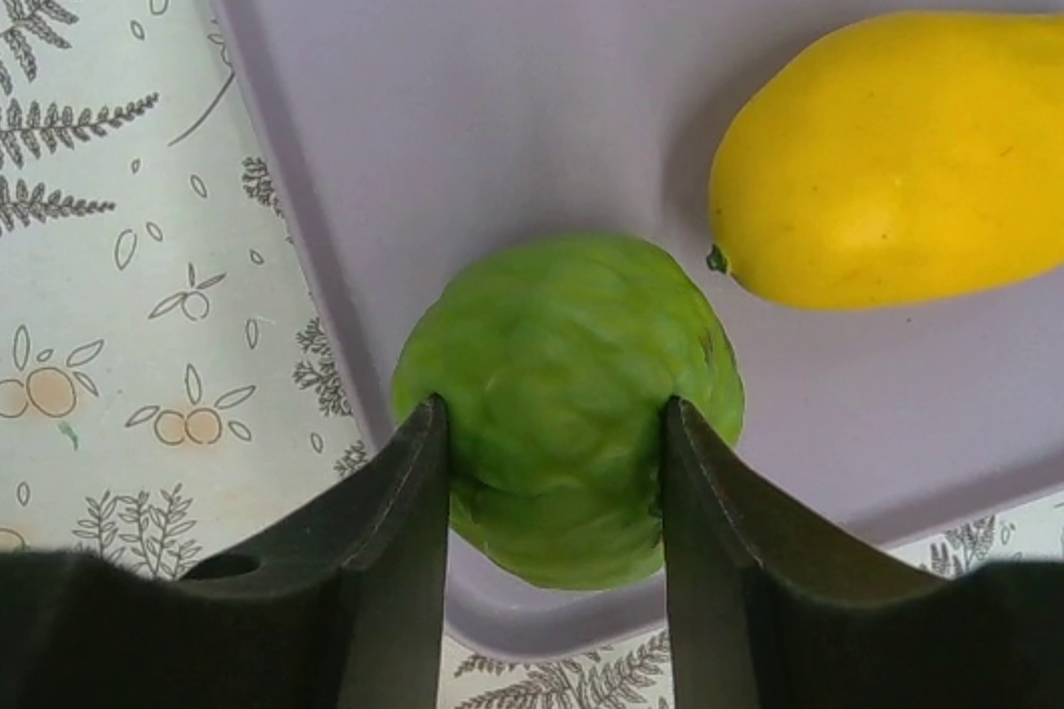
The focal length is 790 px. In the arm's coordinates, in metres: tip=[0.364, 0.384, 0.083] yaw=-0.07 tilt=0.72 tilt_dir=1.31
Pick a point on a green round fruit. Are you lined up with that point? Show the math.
Green round fruit: at (567, 330)
Where the gripper would land, going straight down: (563, 419)
Offset right in the image ≈ 0.000 m
Offset up in the image ≈ 0.018 m
Image right, in the arm's axes = (cos(yaw), sin(yaw)) = (cos(-0.07), sin(-0.07)) = (0.998, -0.070)
Image up, in the arm's axes = (-sin(yaw), cos(yaw)) = (0.070, 0.998)
Move = offset right × image right + offset up × image up = 0.000 × (0.998, -0.070) + 0.018 × (0.070, 0.998) = (0.001, 0.018) m
New position = tip + move = (0.364, 0.384) + (0.001, 0.018) = (0.365, 0.402) m
Length of the move = √(0.001² + 0.018²) = 0.018 m
Lined up (within 0.02 m)? 0.018 < 0.02, so yes
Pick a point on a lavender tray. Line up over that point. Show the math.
Lavender tray: at (591, 9)
Where the gripper would land, going straight down: (563, 419)
Offset right in the image ≈ 0.016 m
Offset up in the image ≈ 0.086 m
Image right, in the arm's axes = (cos(yaw), sin(yaw)) = (cos(-0.07), sin(-0.07)) = (0.998, -0.070)
Image up, in the arm's axes = (-sin(yaw), cos(yaw)) = (0.070, 0.998)
Move = offset right × image right + offset up × image up = 0.016 × (0.998, -0.070) + 0.086 × (0.070, 0.998) = (0.022, 0.085) m
New position = tip + move = (0.364, 0.384) + (0.022, 0.085) = (0.386, 0.469) m
Length of the move = √(0.022² + 0.085²) = 0.088 m
Lined up before moving (within 0.02 m)? 0.088 ≥ 0.02, so no
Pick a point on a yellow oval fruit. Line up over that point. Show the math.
Yellow oval fruit: at (944, 151)
Where the gripper would land, going straight down: (563, 419)
Offset right in the image ≈ 0.078 m
Offset up in the image ≈ 0.052 m
Image right, in the arm's axes = (cos(yaw), sin(yaw)) = (cos(-0.07), sin(-0.07)) = (0.998, -0.070)
Image up, in the arm's axes = (-sin(yaw), cos(yaw)) = (0.070, 0.998)
Move = offset right × image right + offset up × image up = 0.078 × (0.998, -0.070) + 0.052 × (0.070, 0.998) = (0.081, 0.046) m
New position = tip + move = (0.364, 0.384) + (0.081, 0.046) = (0.445, 0.430) m
Length of the move = √(0.081² + 0.046²) = 0.093 m
Lined up before moving (within 0.02 m)? 0.093 ≥ 0.02, so no
